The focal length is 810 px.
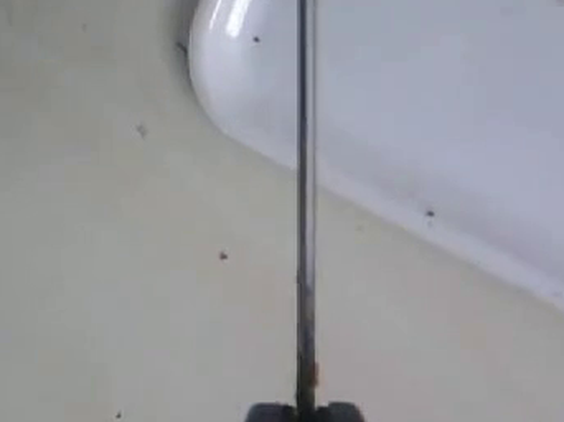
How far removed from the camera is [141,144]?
0.955ft

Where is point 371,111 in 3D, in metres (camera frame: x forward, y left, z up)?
(0.251, -0.028, 0.031)

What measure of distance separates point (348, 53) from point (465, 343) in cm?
9.6

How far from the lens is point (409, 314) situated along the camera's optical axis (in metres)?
0.252

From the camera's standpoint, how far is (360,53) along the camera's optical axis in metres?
0.252

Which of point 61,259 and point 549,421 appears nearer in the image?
point 549,421

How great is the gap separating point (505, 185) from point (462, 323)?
0.145 feet

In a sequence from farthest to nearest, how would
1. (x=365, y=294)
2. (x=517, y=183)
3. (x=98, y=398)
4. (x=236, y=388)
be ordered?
(x=98, y=398) > (x=236, y=388) > (x=365, y=294) > (x=517, y=183)

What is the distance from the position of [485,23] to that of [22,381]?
0.722 ft

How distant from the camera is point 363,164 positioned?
0.829ft

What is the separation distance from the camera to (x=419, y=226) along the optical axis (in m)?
0.240

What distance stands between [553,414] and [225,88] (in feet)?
0.472

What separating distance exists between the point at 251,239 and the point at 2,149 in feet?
0.367

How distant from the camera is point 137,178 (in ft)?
0.961

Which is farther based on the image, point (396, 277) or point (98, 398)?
point (98, 398)

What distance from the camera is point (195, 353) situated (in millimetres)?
287

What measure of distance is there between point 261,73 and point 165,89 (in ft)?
0.126

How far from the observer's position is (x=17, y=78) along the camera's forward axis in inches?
12.32

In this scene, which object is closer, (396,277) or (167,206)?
(396,277)

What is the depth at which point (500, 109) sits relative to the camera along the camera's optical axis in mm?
235

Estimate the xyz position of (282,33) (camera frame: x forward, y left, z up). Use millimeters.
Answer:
(263, 0, 57)

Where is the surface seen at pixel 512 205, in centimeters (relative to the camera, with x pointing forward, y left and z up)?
(23.5, -6.7, 0.2)

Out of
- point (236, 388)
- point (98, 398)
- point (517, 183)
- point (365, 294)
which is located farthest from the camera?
point (98, 398)
